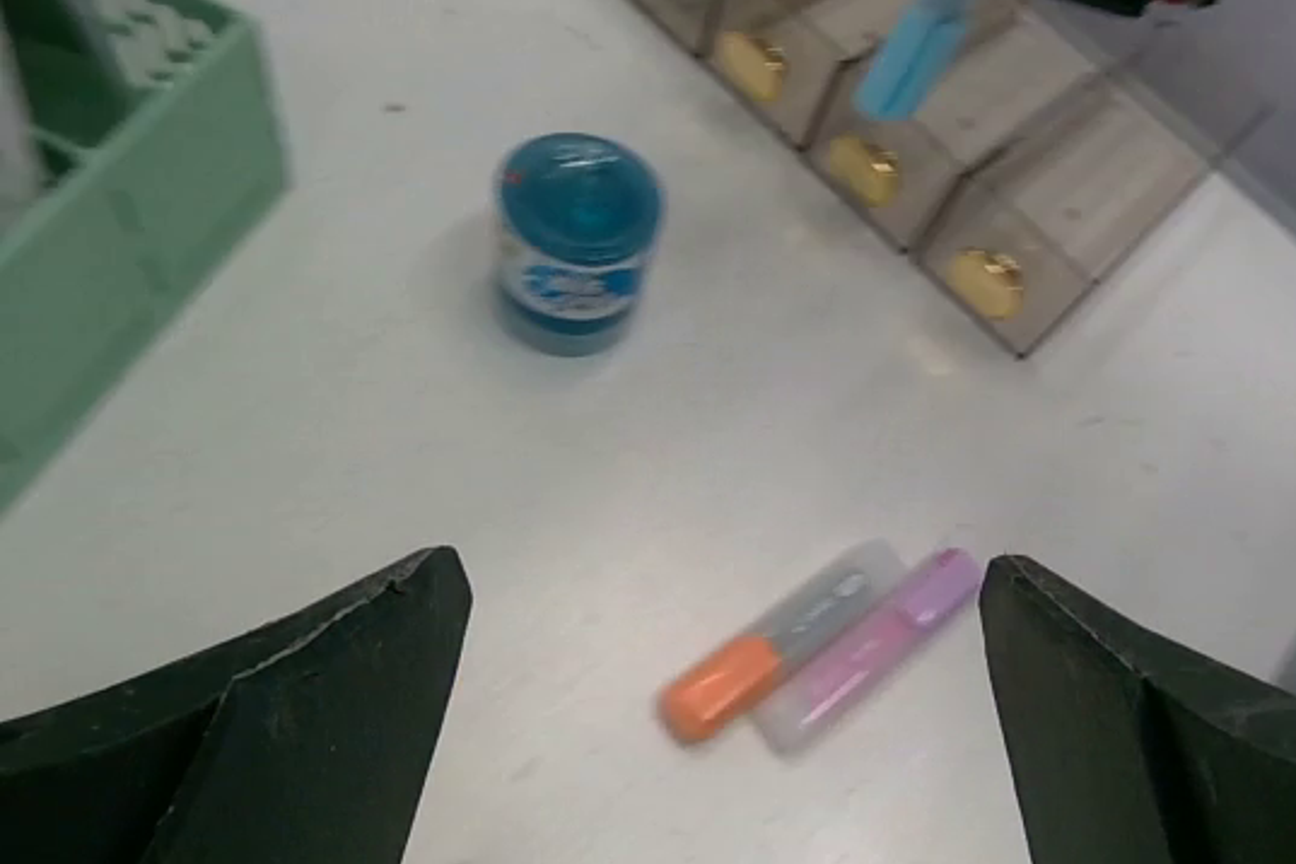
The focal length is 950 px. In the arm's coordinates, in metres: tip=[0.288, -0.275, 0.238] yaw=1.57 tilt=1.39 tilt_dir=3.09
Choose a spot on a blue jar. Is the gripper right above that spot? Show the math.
Blue jar: pixel (582, 203)
Going straight down, the gripper lands at: (592, 799)
Gap right in the picture ≈ -0.028 m
Gap up in the picture ≈ 0.207 m
Picture right, in the arm's axes = (cos(yaw), sin(yaw)) = (cos(1.57), sin(1.57)) = (0.001, 1.000)
Picture up, in the arm's axes = (-sin(yaw), cos(yaw)) = (-1.000, 0.001)
Move = gap right × picture right + gap up × picture up = -0.028 × (0.001, 1.000) + 0.207 × (-1.000, 0.001) = (-0.207, -0.028) m
Target = tip + move = (0.288, -0.275) + (-0.207, -0.028) = (0.081, -0.303) m
Length of the move = √((-0.207)² + (-0.028)²) = 0.209 m
Lined up (within 0.02 m)? 0.209 ≥ 0.02, so no
